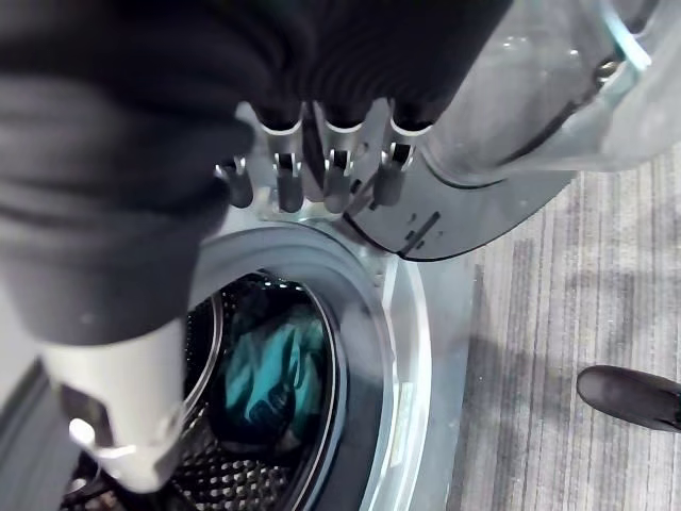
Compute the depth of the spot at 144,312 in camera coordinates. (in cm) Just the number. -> 7.1
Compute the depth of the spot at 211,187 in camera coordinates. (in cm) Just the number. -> 6.6
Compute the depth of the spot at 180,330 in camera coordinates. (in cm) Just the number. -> 8.2
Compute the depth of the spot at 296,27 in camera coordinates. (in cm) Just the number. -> 5.7
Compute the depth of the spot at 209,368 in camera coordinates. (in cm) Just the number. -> 56.5
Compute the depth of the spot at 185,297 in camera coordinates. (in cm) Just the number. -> 7.7
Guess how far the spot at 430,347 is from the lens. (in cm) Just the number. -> 40.2
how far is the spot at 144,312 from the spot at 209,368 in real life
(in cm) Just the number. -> 54.4
